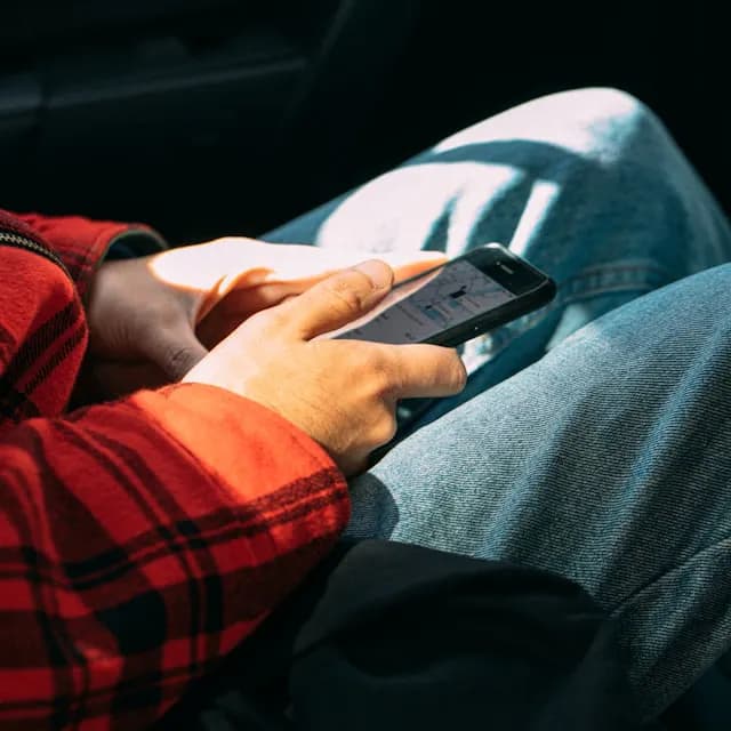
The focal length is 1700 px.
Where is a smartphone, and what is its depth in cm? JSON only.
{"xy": [455, 300], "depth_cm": 75.7}
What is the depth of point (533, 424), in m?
0.66
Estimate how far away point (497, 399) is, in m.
0.69
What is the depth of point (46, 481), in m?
0.59
